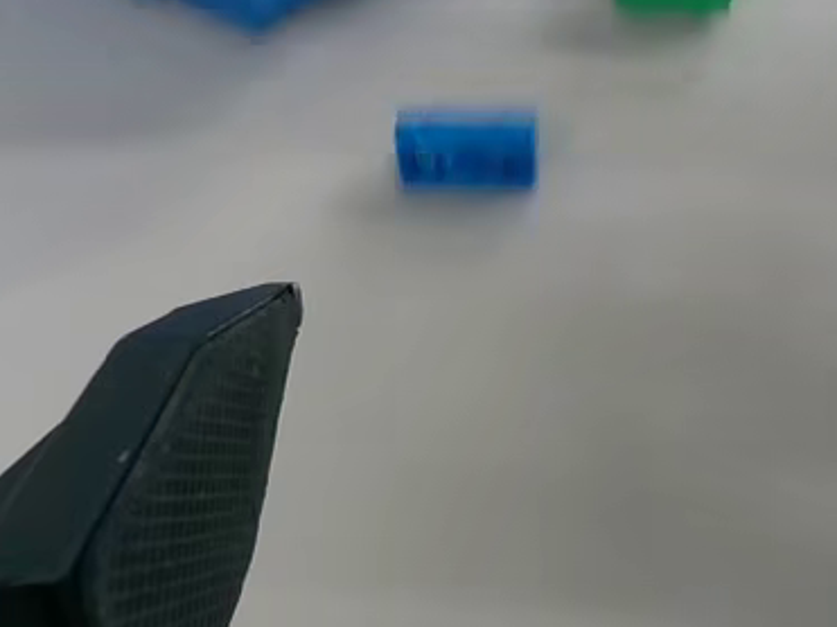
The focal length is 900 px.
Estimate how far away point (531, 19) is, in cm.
25.6
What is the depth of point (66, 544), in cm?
5.8
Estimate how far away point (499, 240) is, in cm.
19.8
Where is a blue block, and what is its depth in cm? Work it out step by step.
Location: (463, 149)
Endpoints: (395, 149), (535, 149)
Span in the image = 535 - 395 = 140 px
Physical span ≈ 3.2 cm
Distance from the camera = focal length * physical span / span in the image = 900 * 3.2 / 140 = 20.6 cm
